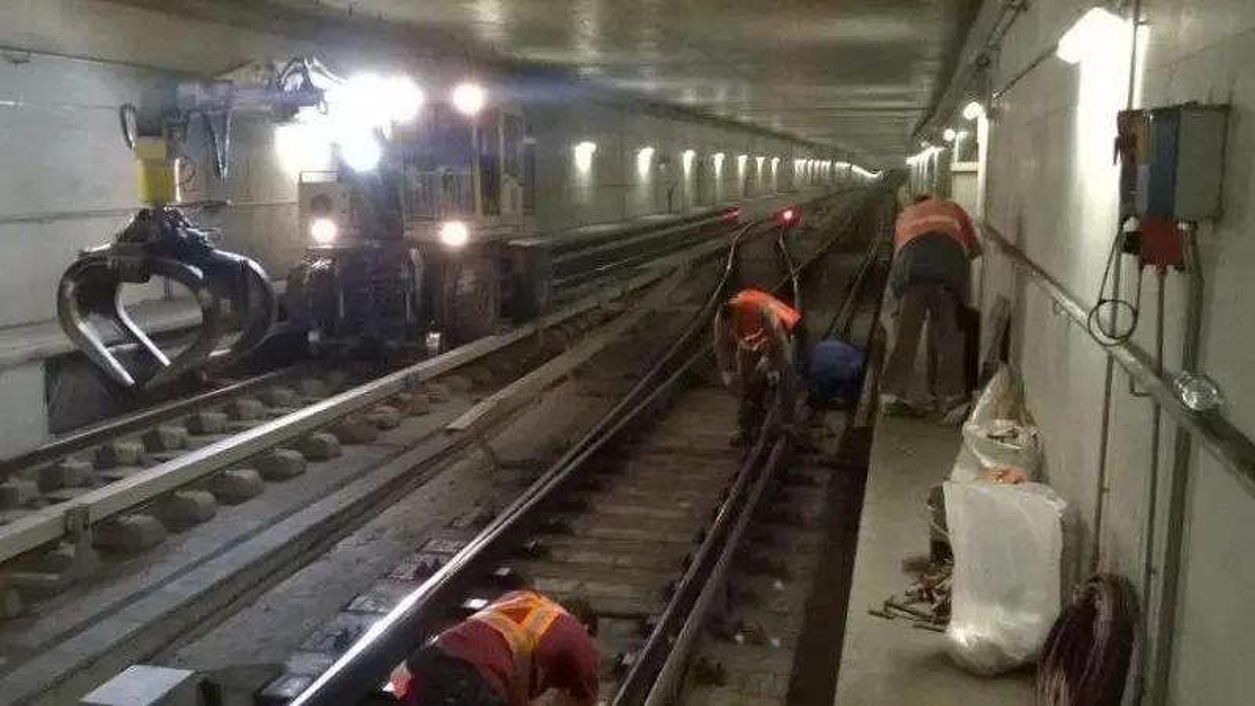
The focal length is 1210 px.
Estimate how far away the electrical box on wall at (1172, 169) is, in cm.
326.0
